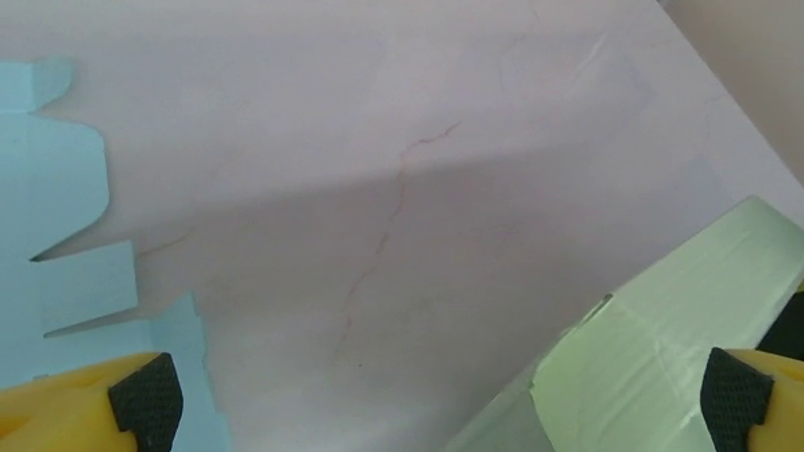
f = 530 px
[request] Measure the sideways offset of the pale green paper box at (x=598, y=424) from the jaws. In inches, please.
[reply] 1.9 right
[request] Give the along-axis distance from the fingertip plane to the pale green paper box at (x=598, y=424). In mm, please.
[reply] 41
